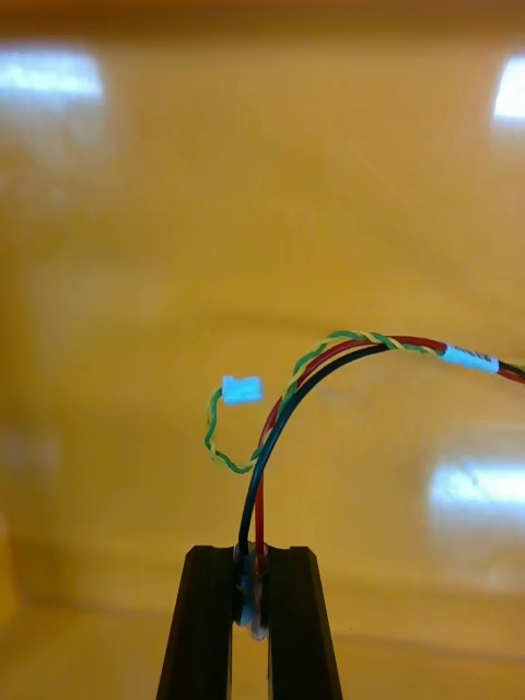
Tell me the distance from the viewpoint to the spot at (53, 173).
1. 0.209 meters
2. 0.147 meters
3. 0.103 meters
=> 2
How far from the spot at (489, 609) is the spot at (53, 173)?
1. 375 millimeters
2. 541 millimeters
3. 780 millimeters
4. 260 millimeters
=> 4
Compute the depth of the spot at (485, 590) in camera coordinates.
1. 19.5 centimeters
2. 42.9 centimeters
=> 1
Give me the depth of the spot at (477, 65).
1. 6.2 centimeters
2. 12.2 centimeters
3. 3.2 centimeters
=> 2
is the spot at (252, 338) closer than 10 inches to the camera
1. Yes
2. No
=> 1
